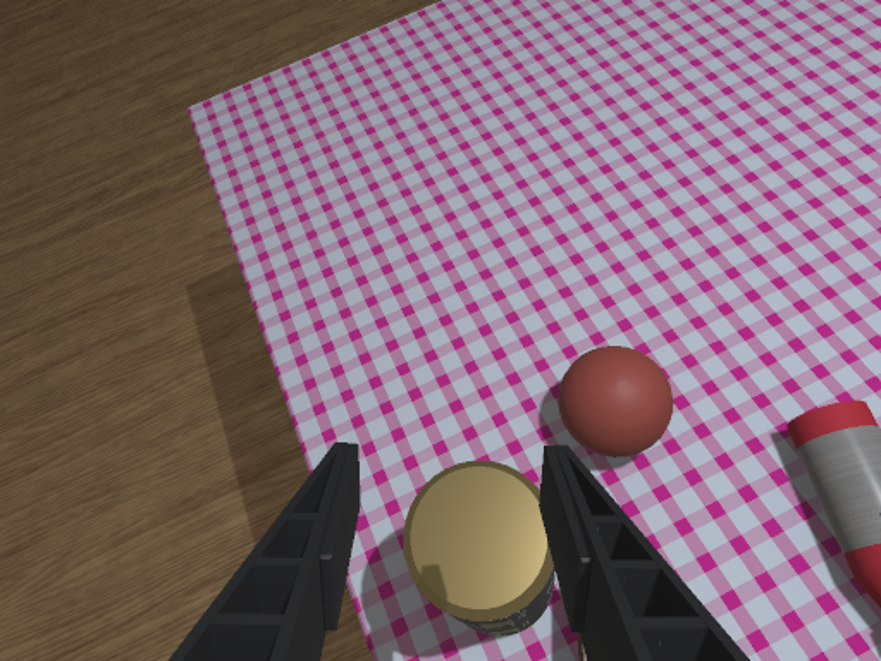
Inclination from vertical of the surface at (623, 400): 68 degrees
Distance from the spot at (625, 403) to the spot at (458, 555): 13.5 cm
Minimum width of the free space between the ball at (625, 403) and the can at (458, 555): 5.4 cm
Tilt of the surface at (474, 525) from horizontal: 0 degrees
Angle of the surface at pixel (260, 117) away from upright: 90 degrees
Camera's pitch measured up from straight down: 30 degrees
